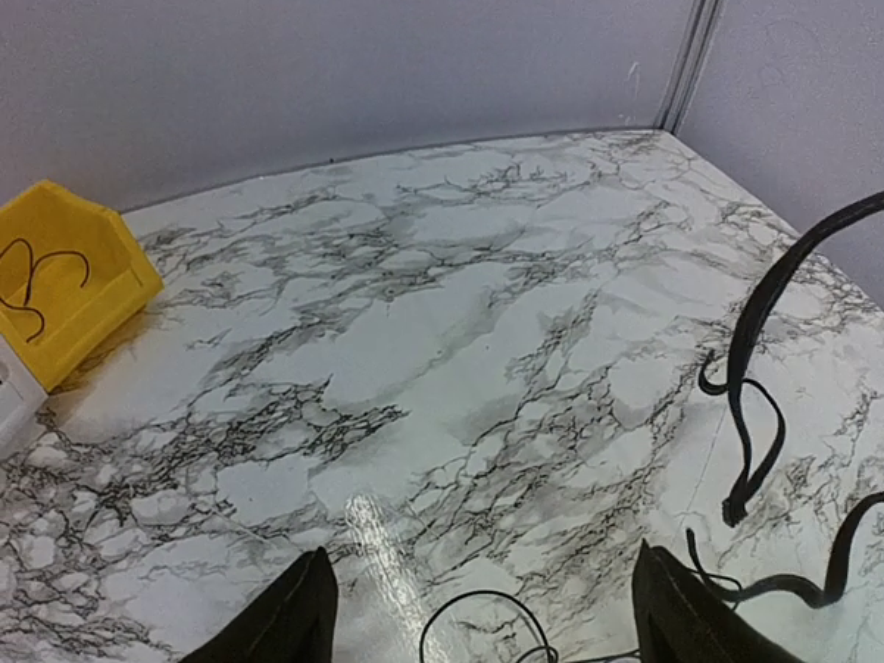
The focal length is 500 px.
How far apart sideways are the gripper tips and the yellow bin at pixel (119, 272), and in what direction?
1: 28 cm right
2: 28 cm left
2
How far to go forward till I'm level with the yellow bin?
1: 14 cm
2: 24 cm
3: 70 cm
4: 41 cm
2
